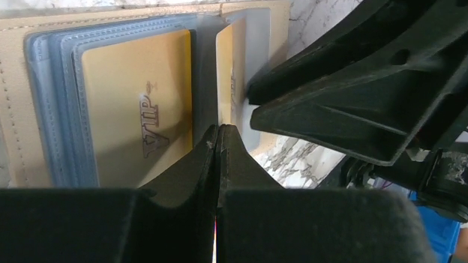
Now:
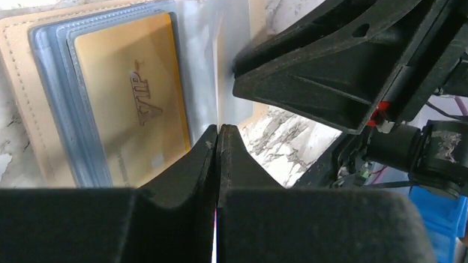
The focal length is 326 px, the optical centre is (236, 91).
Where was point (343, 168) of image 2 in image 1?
[351, 184]
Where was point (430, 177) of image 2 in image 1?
[439, 198]
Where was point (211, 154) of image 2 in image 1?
on the gripper
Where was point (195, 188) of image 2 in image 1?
on the gripper
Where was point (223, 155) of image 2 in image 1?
on the gripper
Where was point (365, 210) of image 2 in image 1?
on the gripper
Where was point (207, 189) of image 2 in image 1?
on the gripper
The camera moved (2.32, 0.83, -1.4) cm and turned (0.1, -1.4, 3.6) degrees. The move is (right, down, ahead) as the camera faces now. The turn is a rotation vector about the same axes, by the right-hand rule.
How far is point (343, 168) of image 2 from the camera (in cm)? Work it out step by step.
Same point in image 1: (351, 184)
Lens distortion: small
Corrected for the turn = (351, 184) rotated by (-0.1, 1.4, -3.6) degrees = (366, 178)
Shift in x = 366 − 343 = 23 px
Pixels from centre = 366 − 236 = 130 px
Depth = (focal length × move right − pixels from centre × move ahead) / shift = (326 × 2.32 − 130 × (-1.4)) / 23 = (756.32 − (-182)) / 23 = 938.32 / 23 = 40.8 cm
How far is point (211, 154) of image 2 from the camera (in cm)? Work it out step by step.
Same point in image 1: it moves with the camera, so can't triangulate
Depth by eye ≈ 10.5 cm
